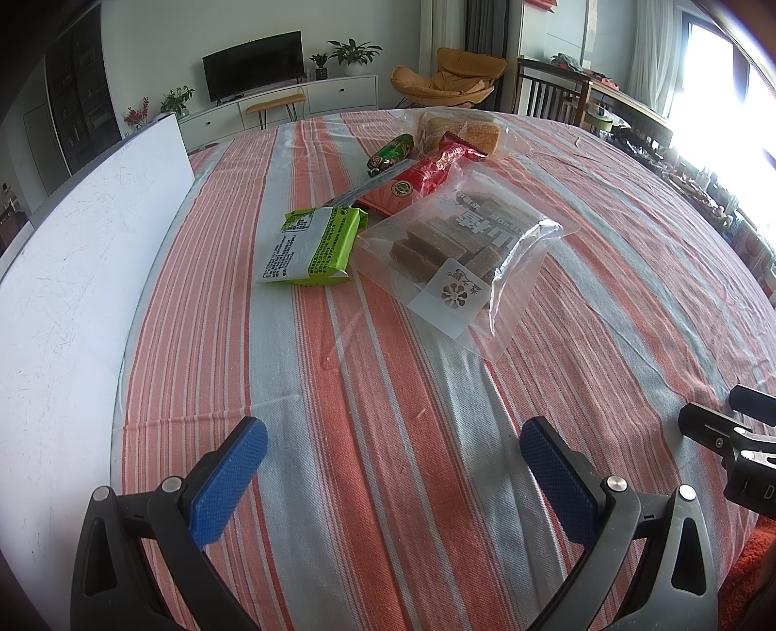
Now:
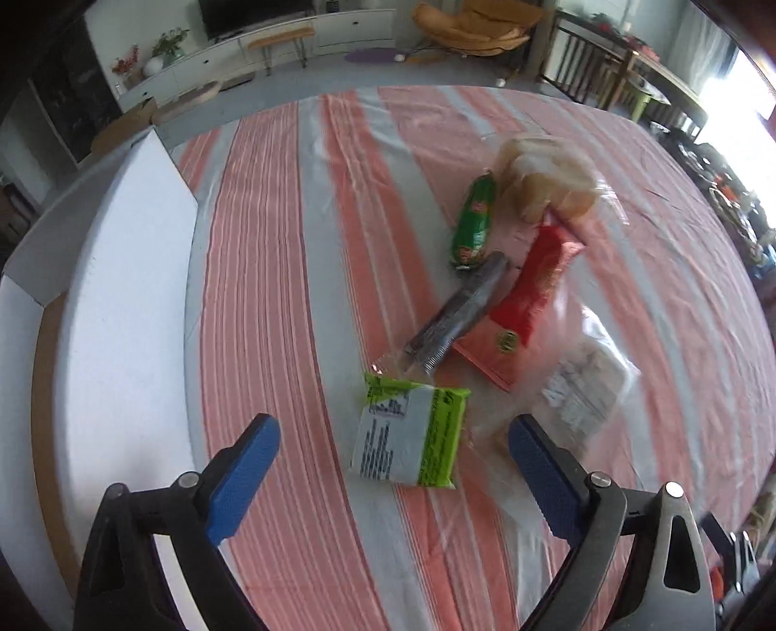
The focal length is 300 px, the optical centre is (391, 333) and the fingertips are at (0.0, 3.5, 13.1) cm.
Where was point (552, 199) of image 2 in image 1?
[449, 129]
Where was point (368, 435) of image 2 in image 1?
[277, 246]
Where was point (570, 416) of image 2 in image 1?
[468, 223]
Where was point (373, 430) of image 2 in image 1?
[281, 243]
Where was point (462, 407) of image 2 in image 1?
[357, 216]
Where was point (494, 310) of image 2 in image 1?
[393, 178]
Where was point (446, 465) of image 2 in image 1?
[337, 252]
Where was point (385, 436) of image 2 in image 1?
[290, 244]
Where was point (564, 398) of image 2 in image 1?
[460, 212]
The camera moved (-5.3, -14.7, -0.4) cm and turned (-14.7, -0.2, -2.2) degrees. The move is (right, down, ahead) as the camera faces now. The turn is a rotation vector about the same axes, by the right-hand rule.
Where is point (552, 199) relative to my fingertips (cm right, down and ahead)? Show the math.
In image 1: (449, 129)
Lens distortion: too large to triangulate
Depth by eye ≈ 18.1 cm
Right of the camera ≈ 11.8 cm
Down from the camera ≈ -9.8 cm
Offset = (right, down, depth) - fingertips = (11.8, -9.8, 18.1) - (0.0, 3.5, 13.1) = (11.8, -13.3, 5.0) cm
Between the fingers? no
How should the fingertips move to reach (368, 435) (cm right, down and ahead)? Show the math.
In image 1: (277, 246)
Lens distortion: small
Corrected for the turn = (277, 246) rotated by (14.7, 0.2, 2.2) degrees = (270, 149)
Shift in y = 149 - 435 = -286 px
Pixels from centre = 149 - 333 = -184 px
Depth = (focal length · move down - pixels from centre · move ahead) / shift = (300 · (-14.7) - (-184) · (-0.4)) / (-286) = (-4410 - 73.6) / (-286) = -4483.6 / (-286) = 15.7 cm
Right of the camera ≈ -1.2 cm
Down from the camera ≈ 5.5 cm
Offset = (right, down, depth) - fingertips = (-1.2, 5.5, 15.7) - (0.0, 3.5, 13.1) = (-1.2, 2.0, 2.6) cm
Between the fingers? no
